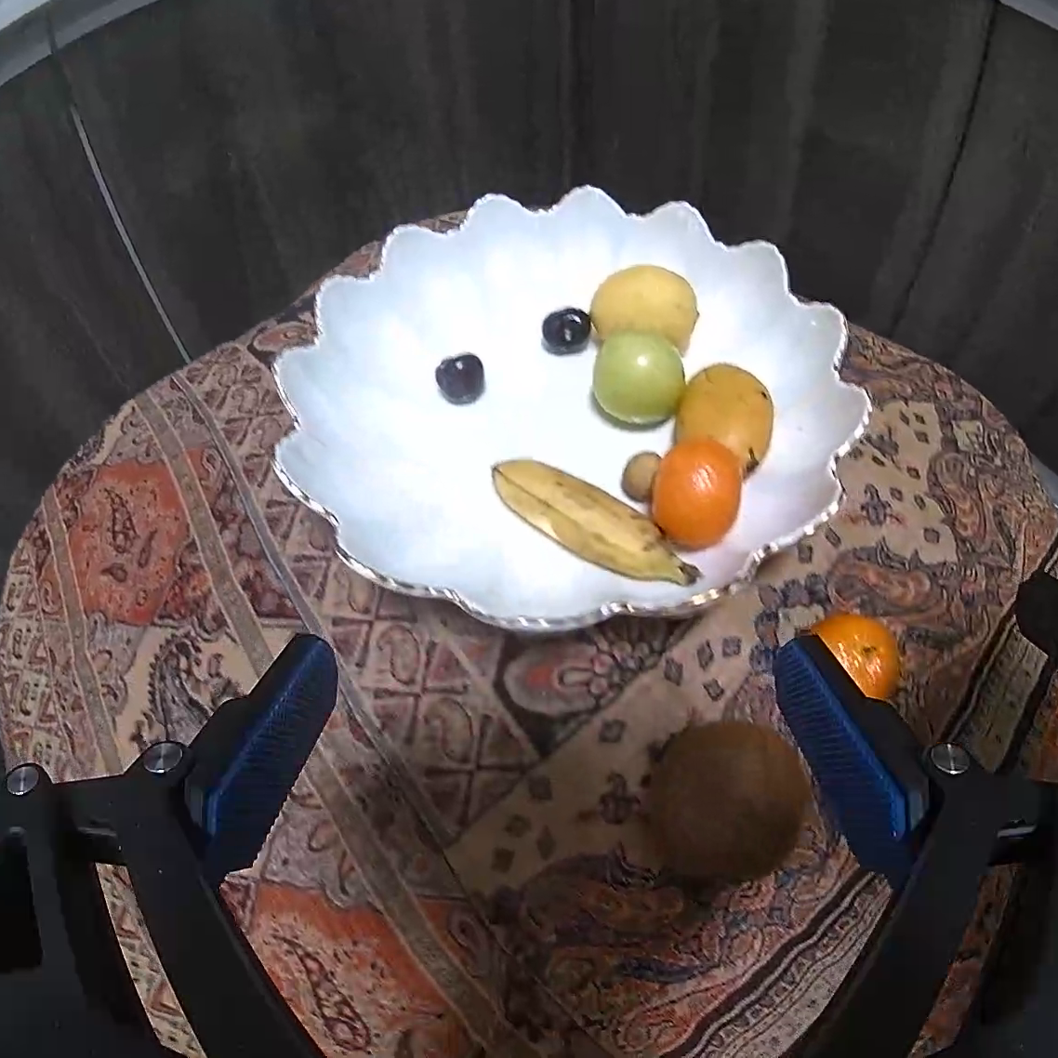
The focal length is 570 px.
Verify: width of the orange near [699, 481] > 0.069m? No
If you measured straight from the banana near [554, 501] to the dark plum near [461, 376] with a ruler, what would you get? 0.099m
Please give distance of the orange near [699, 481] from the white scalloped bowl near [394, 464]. 0.148m
